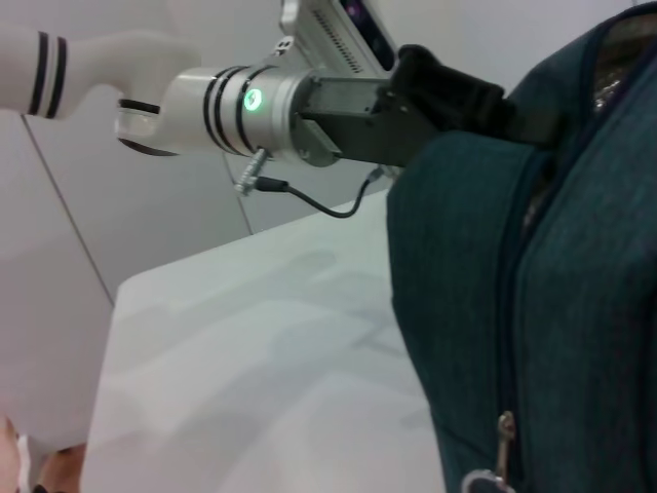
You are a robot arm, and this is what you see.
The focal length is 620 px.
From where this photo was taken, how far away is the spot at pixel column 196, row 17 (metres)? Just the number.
1.356
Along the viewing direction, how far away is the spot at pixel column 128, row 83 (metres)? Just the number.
0.433
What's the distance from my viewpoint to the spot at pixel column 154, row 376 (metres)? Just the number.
0.470
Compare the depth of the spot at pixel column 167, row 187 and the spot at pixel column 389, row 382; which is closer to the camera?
spot at pixel column 389, row 382
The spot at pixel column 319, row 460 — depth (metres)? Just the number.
0.345
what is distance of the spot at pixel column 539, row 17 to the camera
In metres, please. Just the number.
0.756
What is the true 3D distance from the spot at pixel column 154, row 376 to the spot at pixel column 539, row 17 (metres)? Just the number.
0.606
